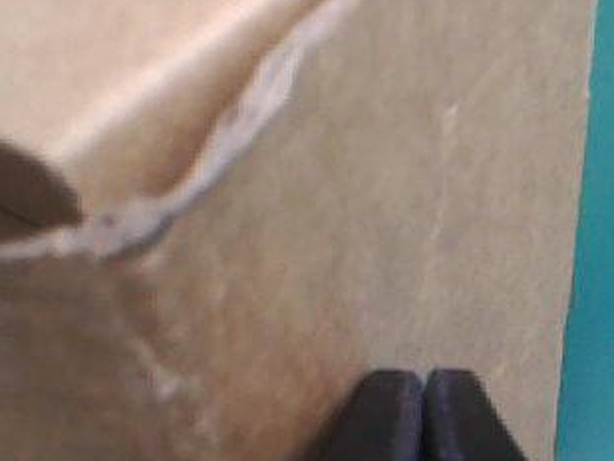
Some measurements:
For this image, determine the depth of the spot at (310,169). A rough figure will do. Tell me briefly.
Looks like 91 millimeters.

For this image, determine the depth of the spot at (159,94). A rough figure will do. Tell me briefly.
Looks like 80 millimeters.

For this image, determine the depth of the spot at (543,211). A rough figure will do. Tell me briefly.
Looks like 169 millimeters.

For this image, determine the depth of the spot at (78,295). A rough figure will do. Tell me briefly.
Looks like 76 millimeters.

